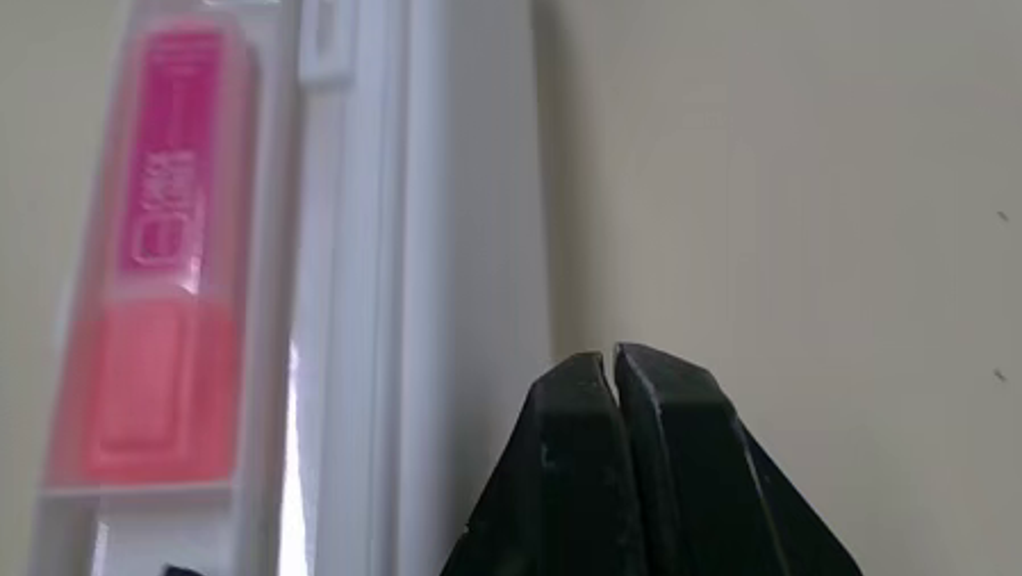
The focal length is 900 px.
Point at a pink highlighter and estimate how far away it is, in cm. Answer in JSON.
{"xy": [155, 335], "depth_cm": 17.7}
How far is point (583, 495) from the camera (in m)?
0.068
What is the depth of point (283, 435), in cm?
18.0
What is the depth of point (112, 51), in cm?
21.6
